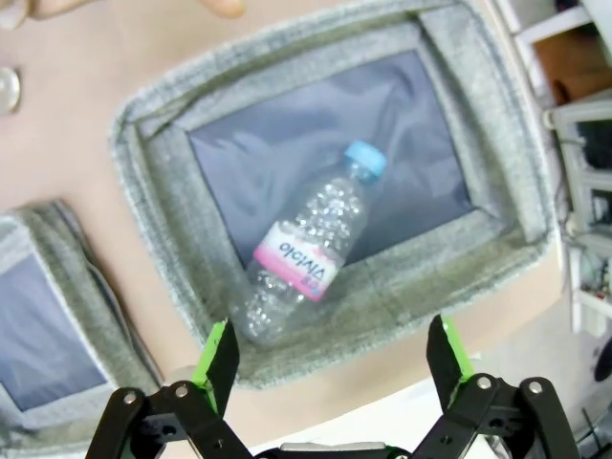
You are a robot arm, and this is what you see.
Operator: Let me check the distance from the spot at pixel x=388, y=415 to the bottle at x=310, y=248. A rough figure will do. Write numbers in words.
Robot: Thirty-nine centimetres.
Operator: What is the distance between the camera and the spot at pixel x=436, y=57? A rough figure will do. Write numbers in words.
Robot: Twenty-six centimetres.
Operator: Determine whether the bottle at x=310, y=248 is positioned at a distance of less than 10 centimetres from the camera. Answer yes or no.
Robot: No.
